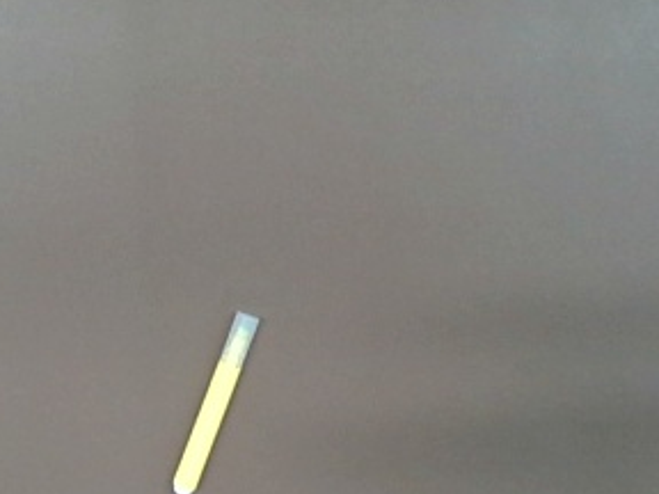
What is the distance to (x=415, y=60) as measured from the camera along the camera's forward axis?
57.0cm

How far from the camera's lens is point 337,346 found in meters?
0.590

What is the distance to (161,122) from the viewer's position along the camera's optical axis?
55.5 cm

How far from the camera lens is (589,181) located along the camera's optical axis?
0.596 m

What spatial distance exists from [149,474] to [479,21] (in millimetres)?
360

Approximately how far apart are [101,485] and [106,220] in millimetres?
183

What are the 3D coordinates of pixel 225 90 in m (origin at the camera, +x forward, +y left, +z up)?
(0.557, 0.066, 0.097)

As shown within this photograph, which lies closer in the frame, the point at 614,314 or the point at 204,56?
the point at 204,56

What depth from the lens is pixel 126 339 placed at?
571 mm

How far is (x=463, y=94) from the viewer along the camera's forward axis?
577 millimetres

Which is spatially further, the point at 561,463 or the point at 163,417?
the point at 561,463

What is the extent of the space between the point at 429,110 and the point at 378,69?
4.1 cm

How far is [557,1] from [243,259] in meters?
0.247

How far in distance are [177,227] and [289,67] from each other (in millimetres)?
122

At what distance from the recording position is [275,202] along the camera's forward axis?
57.1 centimetres

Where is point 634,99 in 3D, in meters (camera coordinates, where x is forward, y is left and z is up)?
(0.592, -0.186, 0.090)

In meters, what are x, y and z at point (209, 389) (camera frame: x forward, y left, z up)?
(0.582, 0.080, -0.095)

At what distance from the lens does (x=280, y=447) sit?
59.4 cm

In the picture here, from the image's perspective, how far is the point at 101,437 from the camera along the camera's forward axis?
1.895 feet

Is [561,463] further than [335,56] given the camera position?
Yes

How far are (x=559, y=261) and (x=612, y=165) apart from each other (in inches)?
2.65
